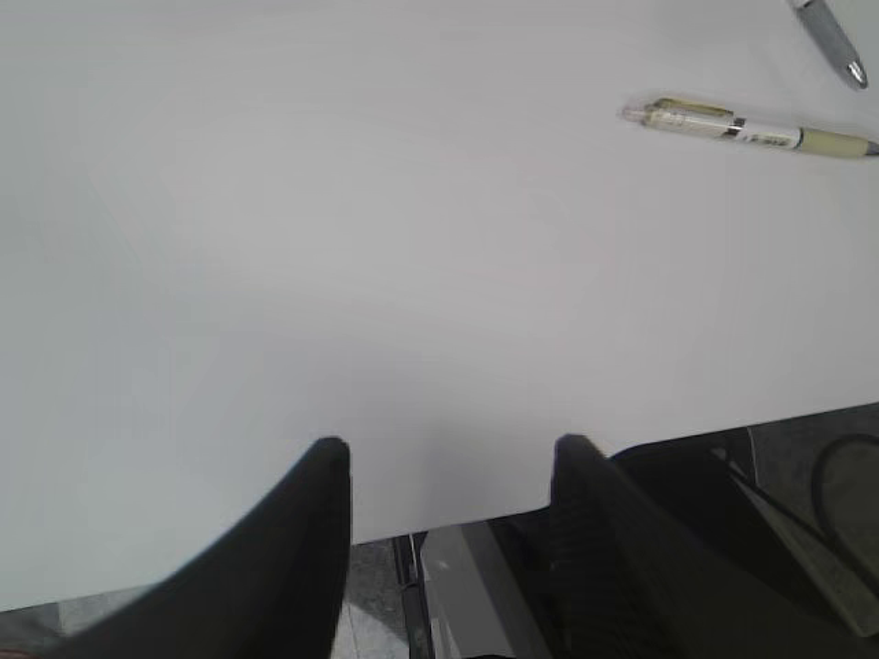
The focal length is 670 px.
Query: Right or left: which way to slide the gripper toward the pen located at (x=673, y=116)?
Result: right
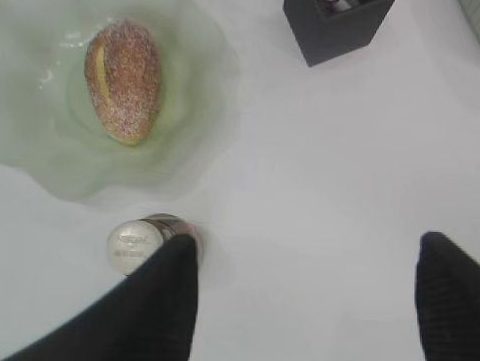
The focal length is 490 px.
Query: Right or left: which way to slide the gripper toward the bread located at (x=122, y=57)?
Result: left
